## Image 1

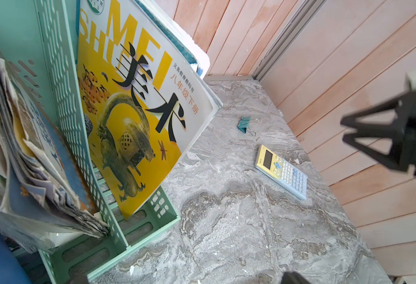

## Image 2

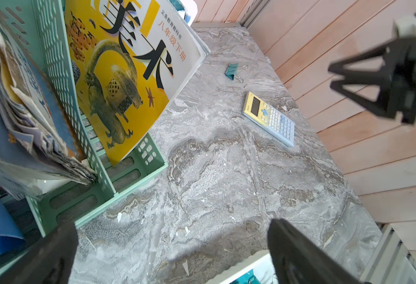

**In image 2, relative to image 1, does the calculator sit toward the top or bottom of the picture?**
top

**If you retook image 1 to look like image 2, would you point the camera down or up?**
down

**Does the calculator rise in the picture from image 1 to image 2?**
yes

